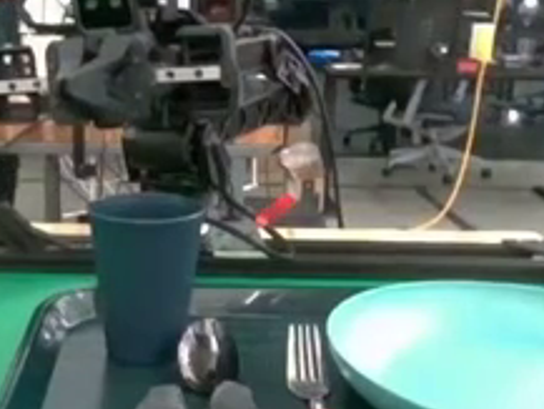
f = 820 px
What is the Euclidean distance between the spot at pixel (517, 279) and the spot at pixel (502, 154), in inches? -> 150.5 in or so.
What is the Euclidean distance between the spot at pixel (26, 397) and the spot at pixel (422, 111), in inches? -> 147.4 in or so.
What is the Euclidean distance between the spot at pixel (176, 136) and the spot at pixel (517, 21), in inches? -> 152.6 in or so.
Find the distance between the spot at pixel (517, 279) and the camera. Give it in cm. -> Roughly 77.4 cm.
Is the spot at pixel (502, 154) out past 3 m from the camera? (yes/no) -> yes
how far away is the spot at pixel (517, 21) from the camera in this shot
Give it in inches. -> Roughly 169.6 in.
